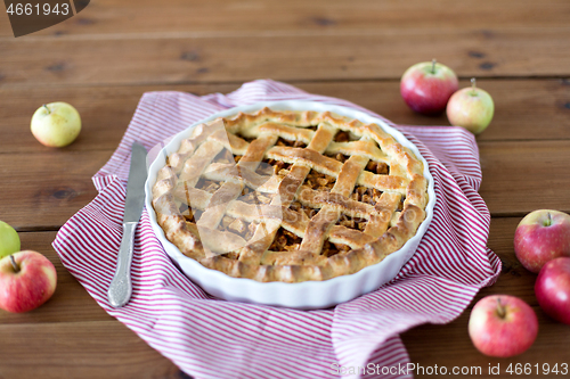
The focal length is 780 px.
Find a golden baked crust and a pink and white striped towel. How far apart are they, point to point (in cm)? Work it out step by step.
Golden baked crust: at (290, 195), depth ≈ 78.9 cm
Pink and white striped towel: at (266, 327), depth ≈ 70.3 cm
Difference in the image plane ≈ 12.0 cm
Depth difference = 78.9 - 70.3 = 8.6 cm
Total distance = √(difference in the image plane² + depth difference²) = √(12.0² + 8.6²) = 14.8 cm
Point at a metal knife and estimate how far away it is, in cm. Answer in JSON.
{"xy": [129, 227], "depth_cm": 80.2}
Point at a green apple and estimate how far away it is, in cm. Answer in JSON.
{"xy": [471, 108], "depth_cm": 91.5}
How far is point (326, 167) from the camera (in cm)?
82.5
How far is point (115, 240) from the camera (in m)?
0.80
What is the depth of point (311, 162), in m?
0.82
